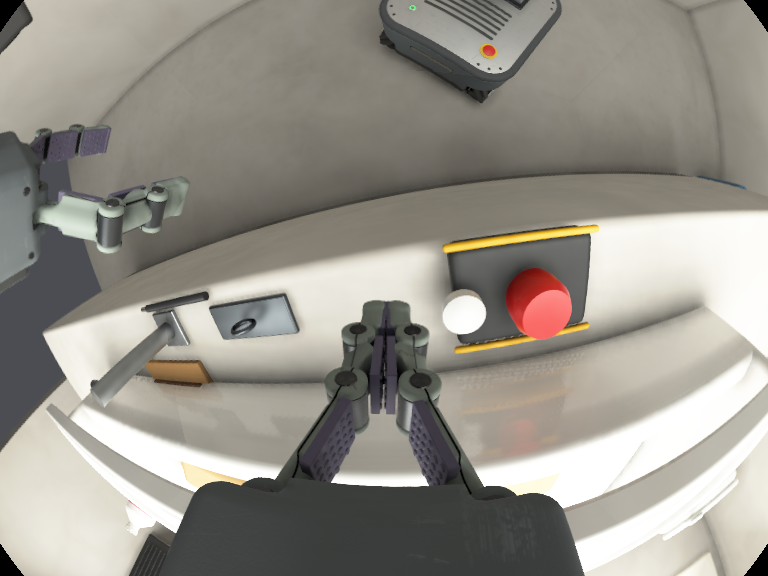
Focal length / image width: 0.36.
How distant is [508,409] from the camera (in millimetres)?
230

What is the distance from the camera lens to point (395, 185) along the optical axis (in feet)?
2.97

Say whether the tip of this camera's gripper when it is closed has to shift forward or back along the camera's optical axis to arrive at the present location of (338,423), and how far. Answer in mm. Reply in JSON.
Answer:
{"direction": "back", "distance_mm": 64}

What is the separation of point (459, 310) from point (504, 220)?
134mm

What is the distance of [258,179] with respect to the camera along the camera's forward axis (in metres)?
0.93

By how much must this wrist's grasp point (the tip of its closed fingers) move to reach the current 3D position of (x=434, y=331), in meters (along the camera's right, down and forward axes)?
(0.053, 0.023, 0.152)

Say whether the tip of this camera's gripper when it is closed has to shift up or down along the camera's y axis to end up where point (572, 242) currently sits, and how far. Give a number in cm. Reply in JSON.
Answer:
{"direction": "up", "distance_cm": 6.3}

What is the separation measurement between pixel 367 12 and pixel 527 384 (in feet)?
3.79

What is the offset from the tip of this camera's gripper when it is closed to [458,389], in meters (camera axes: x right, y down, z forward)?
(0.078, 0.084, 0.135)

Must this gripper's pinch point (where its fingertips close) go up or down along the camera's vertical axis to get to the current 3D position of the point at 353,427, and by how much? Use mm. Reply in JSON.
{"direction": "down", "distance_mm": 25}

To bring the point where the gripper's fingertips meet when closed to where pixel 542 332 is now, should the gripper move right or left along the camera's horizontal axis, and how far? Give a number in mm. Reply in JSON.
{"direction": "right", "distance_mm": 125}

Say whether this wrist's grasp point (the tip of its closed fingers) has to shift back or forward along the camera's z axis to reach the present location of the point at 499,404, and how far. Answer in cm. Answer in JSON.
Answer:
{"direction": "forward", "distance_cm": 10.1}

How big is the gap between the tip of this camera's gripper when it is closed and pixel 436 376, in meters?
0.05

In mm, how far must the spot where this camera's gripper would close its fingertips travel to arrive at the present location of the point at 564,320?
152

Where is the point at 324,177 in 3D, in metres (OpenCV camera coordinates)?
(-0.210, -0.390, 0.914)

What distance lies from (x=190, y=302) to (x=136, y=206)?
0.24 metres

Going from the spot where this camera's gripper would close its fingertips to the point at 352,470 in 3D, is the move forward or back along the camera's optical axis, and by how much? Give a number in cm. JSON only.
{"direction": "forward", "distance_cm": 6.9}

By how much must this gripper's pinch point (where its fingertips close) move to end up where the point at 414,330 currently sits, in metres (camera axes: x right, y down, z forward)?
(0.012, -0.005, -0.019)

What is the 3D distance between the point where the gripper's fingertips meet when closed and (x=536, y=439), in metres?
0.18

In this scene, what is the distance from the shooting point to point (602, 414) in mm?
183
